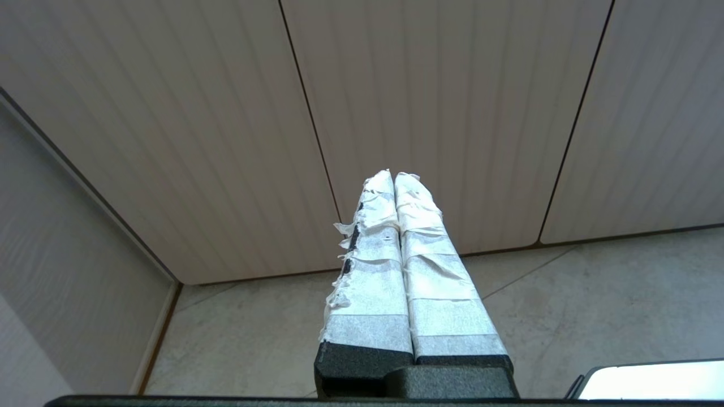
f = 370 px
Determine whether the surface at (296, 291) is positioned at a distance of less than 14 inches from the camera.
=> nope
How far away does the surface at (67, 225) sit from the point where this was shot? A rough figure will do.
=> 24 inches
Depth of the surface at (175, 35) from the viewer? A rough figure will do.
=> 18 inches
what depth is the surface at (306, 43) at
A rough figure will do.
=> 19 inches
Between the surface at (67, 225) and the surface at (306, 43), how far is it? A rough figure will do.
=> 20 inches
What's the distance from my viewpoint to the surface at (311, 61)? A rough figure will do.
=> 19 inches
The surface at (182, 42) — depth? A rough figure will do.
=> 18 inches
